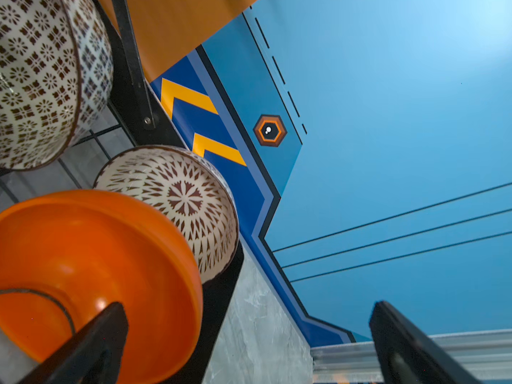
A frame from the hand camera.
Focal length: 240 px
the black-patterned white bowl located at column 177, row 198 offset left or right: 7.3 centimetres left
fingertips to the black-patterned white bowl located at column 177, row 198 along approach axis: 13.3 centimetres
